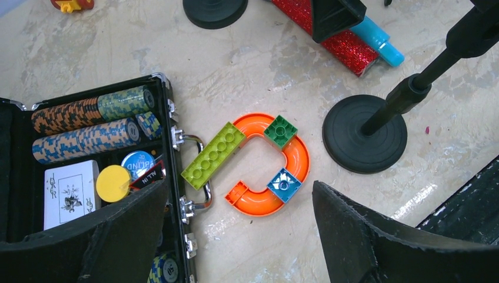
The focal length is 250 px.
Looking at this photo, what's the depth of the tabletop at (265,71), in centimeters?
Looks like 38.6 cm.

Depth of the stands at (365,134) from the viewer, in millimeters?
The depth is 330 mm.

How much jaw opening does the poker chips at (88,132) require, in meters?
That'd be about 0.037 m.

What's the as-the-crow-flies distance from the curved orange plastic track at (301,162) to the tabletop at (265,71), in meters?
roughly 0.152 m

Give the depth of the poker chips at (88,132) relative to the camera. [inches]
13.3 in from the camera.

